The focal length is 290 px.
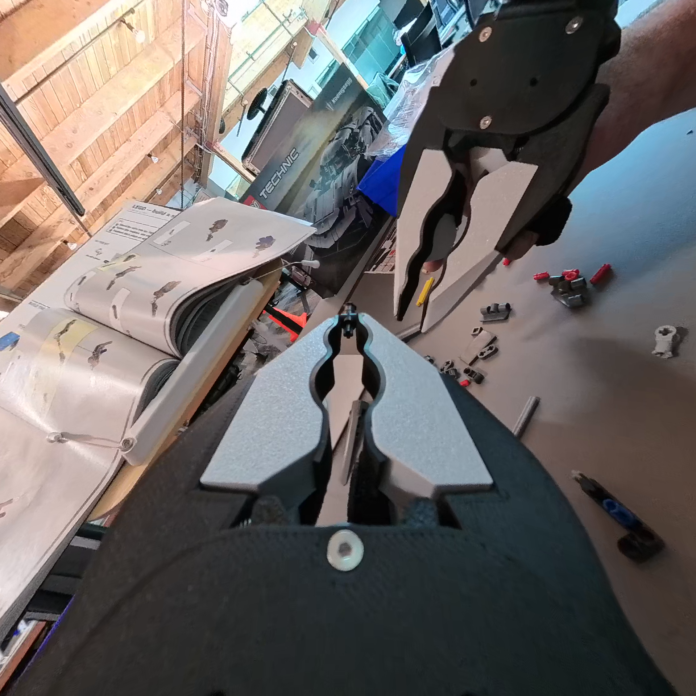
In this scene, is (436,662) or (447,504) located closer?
(436,662)

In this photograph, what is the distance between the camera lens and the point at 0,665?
1.229 meters

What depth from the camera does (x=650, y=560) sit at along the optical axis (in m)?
0.119

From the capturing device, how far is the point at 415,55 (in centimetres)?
181.8

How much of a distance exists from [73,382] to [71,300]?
0.113 m

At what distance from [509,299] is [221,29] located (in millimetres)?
6300

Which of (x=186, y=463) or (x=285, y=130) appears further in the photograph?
(x=285, y=130)

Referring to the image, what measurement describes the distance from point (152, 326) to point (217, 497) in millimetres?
272

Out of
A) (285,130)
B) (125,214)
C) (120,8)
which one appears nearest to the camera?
(125,214)

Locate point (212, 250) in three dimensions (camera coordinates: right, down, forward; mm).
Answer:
(-169, -122, 364)

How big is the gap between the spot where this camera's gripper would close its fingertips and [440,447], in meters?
0.092

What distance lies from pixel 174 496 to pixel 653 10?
300mm

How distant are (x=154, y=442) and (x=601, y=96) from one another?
0.372 meters

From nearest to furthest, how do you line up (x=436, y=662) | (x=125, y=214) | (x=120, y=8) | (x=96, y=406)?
1. (x=436, y=662)
2. (x=96, y=406)
3. (x=125, y=214)
4. (x=120, y=8)

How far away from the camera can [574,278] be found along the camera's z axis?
211 millimetres

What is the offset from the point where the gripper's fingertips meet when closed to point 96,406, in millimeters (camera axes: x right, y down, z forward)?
(-238, 70, 124)

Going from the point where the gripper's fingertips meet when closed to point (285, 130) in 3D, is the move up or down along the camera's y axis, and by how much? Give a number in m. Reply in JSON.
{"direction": "up", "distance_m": 0.602}

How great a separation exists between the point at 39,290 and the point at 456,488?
0.554 m

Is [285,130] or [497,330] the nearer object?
[497,330]

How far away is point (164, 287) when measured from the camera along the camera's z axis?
289 millimetres

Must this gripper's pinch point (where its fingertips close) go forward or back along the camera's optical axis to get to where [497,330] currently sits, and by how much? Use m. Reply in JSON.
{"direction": "forward", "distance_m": 0.096}

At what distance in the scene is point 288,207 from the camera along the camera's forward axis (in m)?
0.585

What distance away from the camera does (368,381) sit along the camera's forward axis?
0.105 metres

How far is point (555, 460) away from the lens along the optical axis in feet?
0.537

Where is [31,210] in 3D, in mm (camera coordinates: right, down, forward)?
(-4241, -1840, 3916)

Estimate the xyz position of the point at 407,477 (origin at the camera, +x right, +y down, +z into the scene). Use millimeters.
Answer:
(13, 29, 65)

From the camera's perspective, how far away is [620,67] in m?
0.147
